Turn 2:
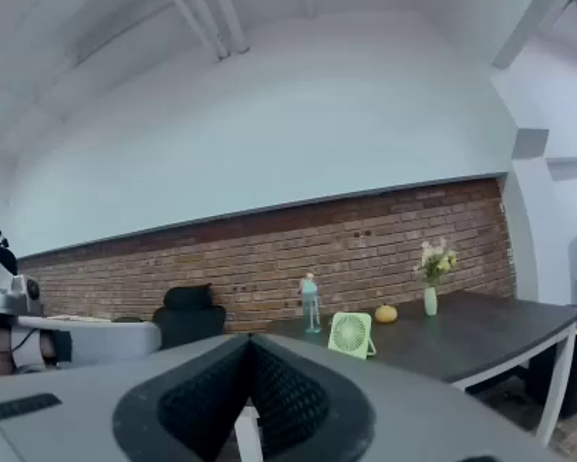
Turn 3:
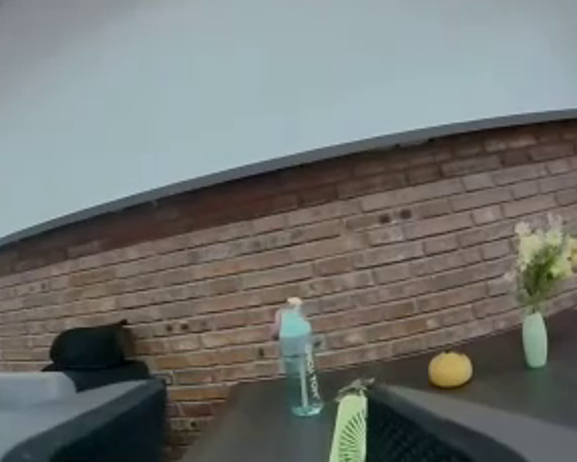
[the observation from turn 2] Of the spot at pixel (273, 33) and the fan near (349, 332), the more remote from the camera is the spot at pixel (273, 33).
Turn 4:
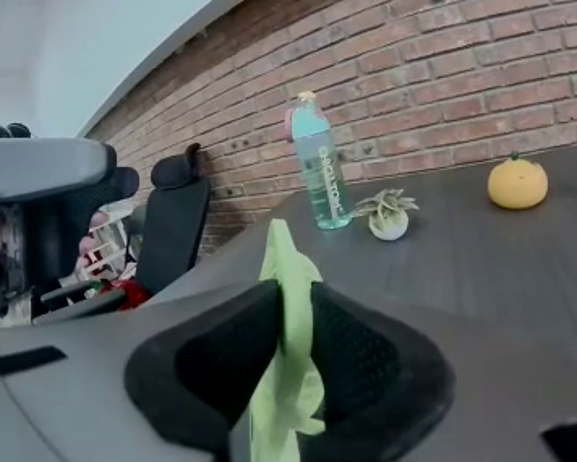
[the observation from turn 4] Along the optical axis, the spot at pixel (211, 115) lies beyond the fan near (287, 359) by 78 centimetres.
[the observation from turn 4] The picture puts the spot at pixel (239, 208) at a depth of 105 centimetres.
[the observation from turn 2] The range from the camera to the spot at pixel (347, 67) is 133 centimetres.
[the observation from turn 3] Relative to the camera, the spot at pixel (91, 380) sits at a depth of 82 centimetres.
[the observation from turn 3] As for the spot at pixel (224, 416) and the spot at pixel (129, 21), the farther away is the spot at pixel (129, 21).
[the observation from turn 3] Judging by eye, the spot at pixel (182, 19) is 101 centimetres from the camera.
